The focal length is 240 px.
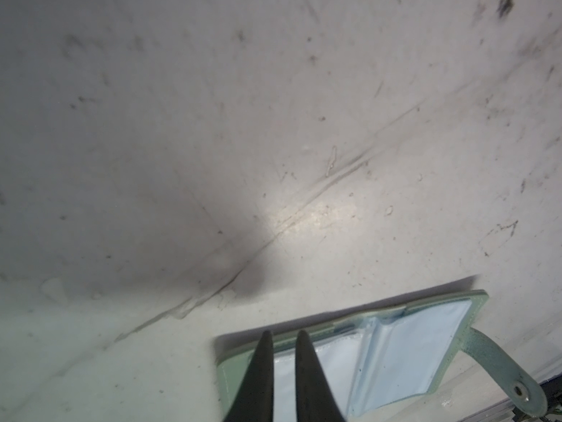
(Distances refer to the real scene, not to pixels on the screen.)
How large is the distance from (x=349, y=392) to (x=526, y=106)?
17.4 centimetres

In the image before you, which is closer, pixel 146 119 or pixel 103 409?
pixel 146 119

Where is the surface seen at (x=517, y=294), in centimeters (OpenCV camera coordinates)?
(17.4, 5.7, 17.3)

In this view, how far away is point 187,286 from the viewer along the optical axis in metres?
0.10

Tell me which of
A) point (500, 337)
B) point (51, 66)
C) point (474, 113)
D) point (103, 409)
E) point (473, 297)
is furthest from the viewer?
point (500, 337)

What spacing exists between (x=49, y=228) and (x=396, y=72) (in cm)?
11.6

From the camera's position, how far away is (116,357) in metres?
0.10

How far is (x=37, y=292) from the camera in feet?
0.27

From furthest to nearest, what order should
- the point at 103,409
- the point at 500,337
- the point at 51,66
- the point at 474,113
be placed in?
the point at 500,337 → the point at 103,409 → the point at 474,113 → the point at 51,66

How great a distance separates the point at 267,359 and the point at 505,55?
0.424 ft

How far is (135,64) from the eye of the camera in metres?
0.06

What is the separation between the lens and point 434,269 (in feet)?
0.43

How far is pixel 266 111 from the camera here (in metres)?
0.07

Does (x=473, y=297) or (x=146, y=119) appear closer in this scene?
(x=146, y=119)

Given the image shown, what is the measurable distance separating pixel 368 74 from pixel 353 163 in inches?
1.09

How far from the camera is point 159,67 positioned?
0.205 ft

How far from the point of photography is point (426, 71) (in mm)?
79

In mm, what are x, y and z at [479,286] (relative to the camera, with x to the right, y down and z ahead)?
(129, 46, 153)

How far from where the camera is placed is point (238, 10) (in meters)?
0.06

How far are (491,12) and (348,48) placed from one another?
0.170 ft

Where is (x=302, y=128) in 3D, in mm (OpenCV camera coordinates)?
(7, -25, 78)

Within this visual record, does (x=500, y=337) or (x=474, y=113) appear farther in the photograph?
(x=500, y=337)

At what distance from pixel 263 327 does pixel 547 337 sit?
30.7 centimetres
